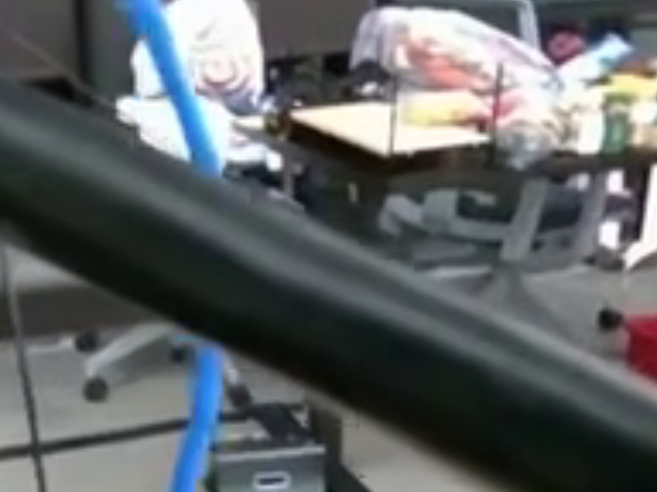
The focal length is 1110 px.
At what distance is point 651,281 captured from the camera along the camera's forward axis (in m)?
3.76

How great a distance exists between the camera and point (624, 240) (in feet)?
12.98

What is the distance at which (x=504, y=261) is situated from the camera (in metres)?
3.29

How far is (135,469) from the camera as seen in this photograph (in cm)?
256.3

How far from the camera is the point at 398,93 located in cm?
235.8

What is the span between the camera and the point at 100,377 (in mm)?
3012

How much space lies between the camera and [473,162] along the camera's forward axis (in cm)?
213.1

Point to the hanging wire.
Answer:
[186,452]

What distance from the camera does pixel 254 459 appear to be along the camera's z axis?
2492mm
